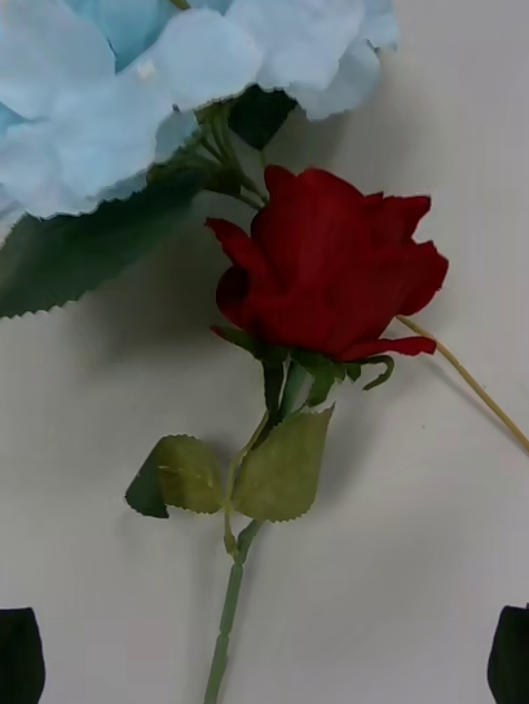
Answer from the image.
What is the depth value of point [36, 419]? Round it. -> The picture puts point [36, 419] at a depth of 21 centimetres.
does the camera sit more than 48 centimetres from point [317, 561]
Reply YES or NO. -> NO.
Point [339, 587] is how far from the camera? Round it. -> The scene depth at point [339, 587] is 22 centimetres.
